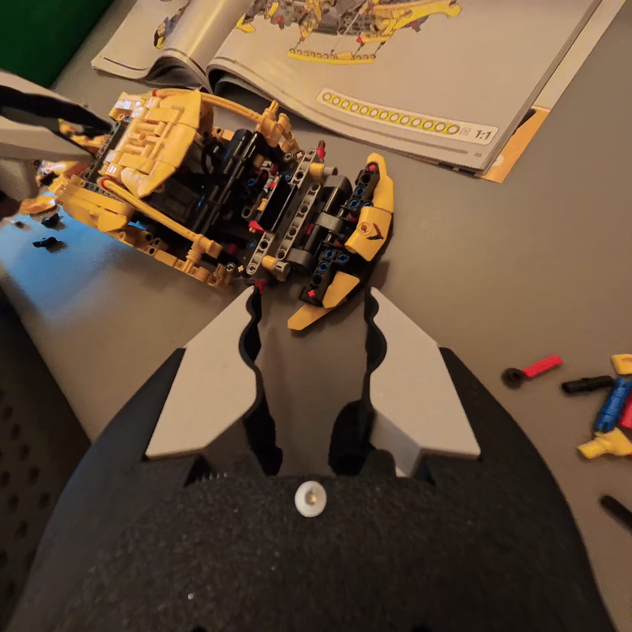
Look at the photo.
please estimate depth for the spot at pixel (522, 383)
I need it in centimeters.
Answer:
12.3 centimeters
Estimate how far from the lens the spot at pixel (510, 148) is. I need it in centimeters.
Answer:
15.0 centimeters
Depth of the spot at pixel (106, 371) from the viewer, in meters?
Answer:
0.215 meters
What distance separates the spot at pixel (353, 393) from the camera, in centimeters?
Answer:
14.8 centimeters
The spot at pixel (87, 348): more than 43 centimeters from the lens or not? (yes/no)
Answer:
no
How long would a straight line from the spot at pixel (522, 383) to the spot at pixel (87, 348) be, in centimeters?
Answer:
31.2 centimeters
